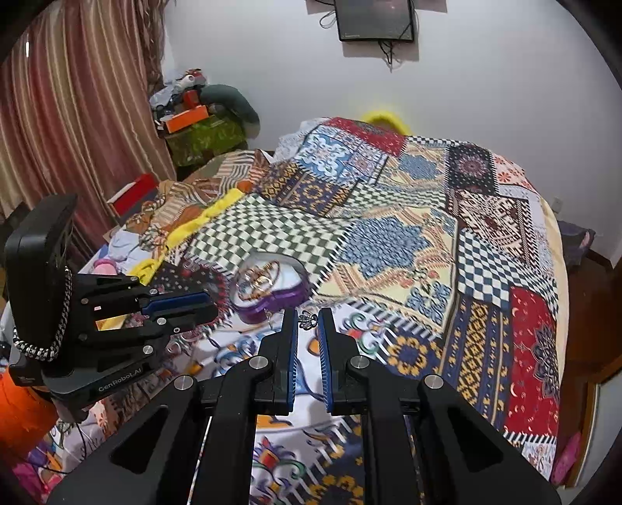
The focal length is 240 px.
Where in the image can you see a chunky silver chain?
(40,353)

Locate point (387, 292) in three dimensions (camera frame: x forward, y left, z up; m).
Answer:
(0.252, -0.093, -0.039)

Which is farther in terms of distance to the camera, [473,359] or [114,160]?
[114,160]

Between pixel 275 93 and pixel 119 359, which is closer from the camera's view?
pixel 119 359

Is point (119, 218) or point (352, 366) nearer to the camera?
point (352, 366)

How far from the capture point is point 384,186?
1.717 feet

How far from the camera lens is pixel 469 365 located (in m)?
0.184

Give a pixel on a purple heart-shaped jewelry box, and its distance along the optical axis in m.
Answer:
[290, 297], 0.283 m

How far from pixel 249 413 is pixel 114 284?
174 millimetres

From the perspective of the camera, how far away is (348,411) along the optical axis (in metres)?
0.067

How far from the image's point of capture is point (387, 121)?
1139mm

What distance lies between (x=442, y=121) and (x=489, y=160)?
707mm

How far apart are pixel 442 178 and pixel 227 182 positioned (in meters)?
0.831

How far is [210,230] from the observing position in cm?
42.3

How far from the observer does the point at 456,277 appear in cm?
26.4

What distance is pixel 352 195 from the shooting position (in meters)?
0.506

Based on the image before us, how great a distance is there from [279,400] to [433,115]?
141.7 centimetres

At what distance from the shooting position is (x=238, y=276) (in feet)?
1.034

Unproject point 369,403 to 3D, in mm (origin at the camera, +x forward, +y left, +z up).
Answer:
(61, -20, -44)
